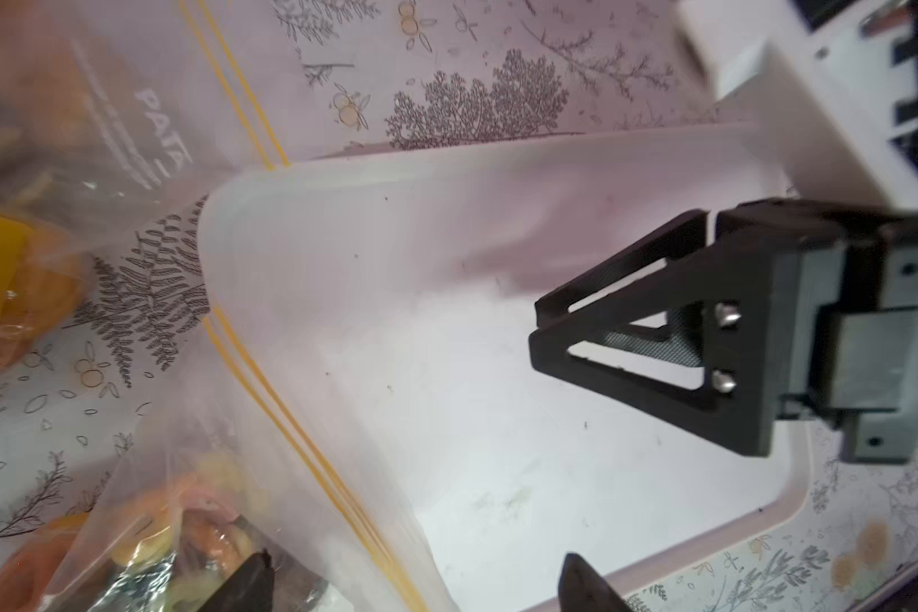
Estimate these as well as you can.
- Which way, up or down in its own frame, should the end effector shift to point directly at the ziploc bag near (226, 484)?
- Move down.
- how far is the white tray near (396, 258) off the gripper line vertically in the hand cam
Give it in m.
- You need 0.037 m up.
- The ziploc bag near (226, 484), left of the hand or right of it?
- The ziploc bag near (226, 484)? left.
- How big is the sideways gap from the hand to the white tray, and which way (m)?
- Just about 0.013 m to the left.
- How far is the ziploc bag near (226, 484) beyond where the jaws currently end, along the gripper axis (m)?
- 0.078 m ahead.
